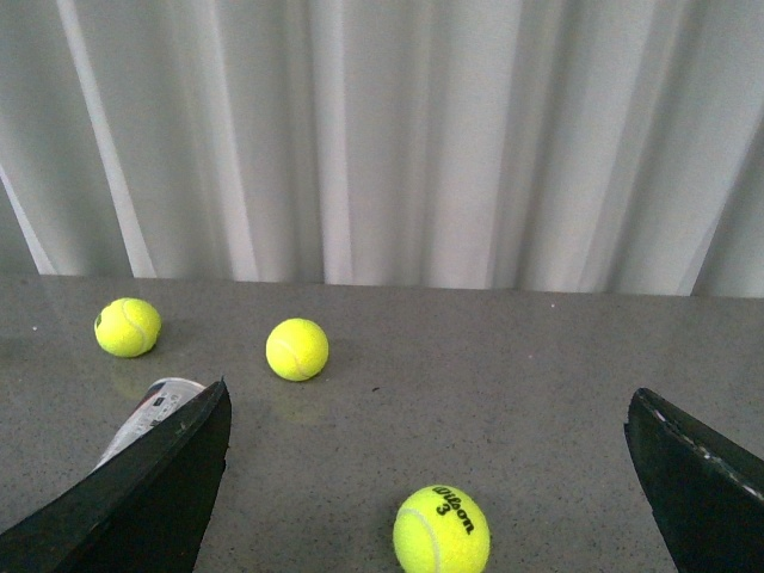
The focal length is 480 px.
i need the depth for the tennis ball
A: 0.31 meters
B: 0.18 meters
-> A
To get my fingers lined up with the tennis ball, which way and how far do I move sideways?
A: 0.03 meters right
B: 0.03 meters left
-> A
The tennis ball - up or down from the gripper axis in the wrist image?
A: up
B: down
-> B
